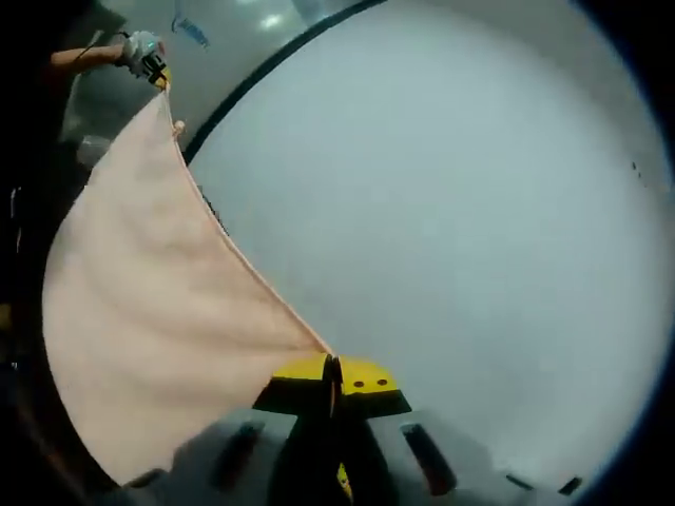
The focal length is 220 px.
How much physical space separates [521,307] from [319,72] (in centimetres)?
114.2

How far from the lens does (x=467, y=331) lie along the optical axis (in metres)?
0.460

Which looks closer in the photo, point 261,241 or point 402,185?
point 402,185

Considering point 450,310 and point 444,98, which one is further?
point 444,98

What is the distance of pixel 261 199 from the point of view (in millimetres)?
724

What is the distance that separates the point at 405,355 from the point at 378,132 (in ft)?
2.131

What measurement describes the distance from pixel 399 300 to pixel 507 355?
0.353m

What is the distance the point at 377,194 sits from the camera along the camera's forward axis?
1.924 feet

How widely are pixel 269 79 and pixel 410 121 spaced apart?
80.2 cm

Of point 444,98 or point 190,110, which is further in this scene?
point 190,110

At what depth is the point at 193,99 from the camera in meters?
0.680

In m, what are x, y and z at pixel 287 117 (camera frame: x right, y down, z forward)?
(-0.196, -0.534, 0.746)

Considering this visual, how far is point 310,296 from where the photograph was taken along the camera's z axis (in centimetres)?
61.6

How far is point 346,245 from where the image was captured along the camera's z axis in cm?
59.9

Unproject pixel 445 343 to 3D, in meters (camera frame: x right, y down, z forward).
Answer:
(0.273, 0.229, 0.476)

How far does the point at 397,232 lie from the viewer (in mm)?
556

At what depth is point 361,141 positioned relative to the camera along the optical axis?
624 mm
